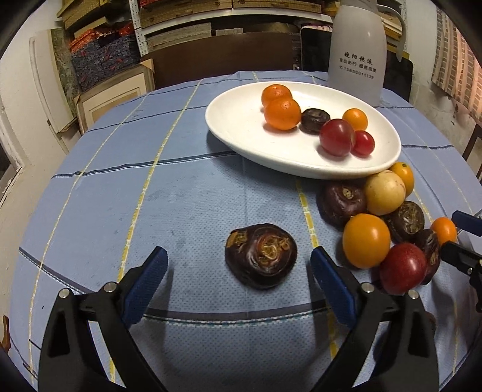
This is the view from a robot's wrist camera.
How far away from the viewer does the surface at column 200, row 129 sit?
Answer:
about 10.0 inches
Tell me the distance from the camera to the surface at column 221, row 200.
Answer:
about 6.4 inches
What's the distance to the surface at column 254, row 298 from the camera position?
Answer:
about 4.3 inches
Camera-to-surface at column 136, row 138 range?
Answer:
about 10.6 inches
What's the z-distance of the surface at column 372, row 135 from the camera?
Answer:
about 7.9 inches
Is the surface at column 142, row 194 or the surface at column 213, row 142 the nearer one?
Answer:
the surface at column 142, row 194
